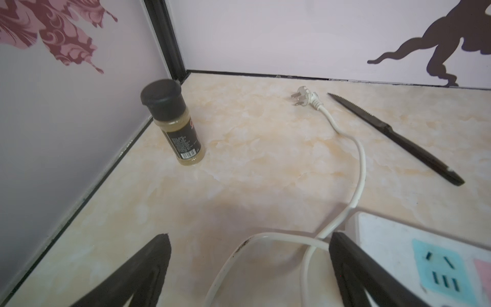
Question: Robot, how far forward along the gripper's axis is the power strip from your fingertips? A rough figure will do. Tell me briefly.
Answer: Roughly 2 cm.

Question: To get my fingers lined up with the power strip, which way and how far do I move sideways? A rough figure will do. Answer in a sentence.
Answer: That's 15 cm to the right.

